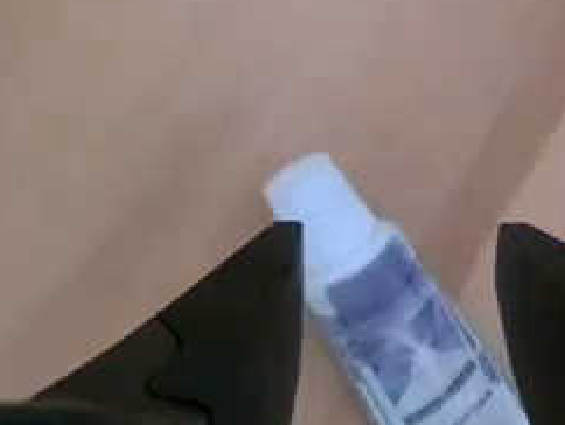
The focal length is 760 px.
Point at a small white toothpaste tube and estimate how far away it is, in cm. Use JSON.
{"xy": [435, 391], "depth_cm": 16.3}
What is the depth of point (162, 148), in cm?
15.8
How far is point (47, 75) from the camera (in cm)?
15.1
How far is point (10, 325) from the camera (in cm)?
14.7
